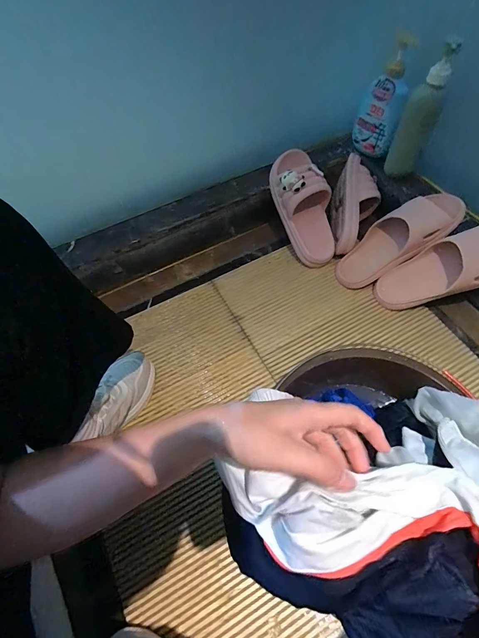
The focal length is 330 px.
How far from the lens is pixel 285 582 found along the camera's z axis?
0.285 m

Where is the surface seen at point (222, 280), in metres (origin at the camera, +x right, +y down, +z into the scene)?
(-0.037, -0.081, 0.700)

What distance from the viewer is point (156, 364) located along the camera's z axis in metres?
0.615

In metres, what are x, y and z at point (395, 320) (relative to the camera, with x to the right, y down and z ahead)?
(0.307, 0.004, 0.642)

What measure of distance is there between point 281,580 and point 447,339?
1.703 ft

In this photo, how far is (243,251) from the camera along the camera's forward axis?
77.6 cm

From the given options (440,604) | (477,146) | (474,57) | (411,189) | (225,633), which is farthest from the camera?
(411,189)

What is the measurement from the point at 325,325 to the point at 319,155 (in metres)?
0.415

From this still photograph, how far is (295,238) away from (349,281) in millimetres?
146

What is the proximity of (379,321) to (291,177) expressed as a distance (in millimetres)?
335

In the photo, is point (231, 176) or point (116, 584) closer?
point (116, 584)

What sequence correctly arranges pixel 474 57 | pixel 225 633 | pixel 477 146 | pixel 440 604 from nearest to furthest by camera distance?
pixel 440 604, pixel 225 633, pixel 474 57, pixel 477 146

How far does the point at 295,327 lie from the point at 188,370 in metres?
0.224

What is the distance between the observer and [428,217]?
632mm

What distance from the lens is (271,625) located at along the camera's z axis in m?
0.428

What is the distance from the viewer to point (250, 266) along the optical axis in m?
0.719

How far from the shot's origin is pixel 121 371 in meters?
0.560

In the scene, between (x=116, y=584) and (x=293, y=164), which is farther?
(x=293, y=164)

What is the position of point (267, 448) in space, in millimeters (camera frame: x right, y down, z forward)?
(19, 91, 230)

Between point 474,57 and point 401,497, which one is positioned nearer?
point 401,497

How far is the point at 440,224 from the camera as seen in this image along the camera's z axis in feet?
2.032

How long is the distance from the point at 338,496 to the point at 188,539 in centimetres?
32.6

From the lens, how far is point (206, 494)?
503 millimetres
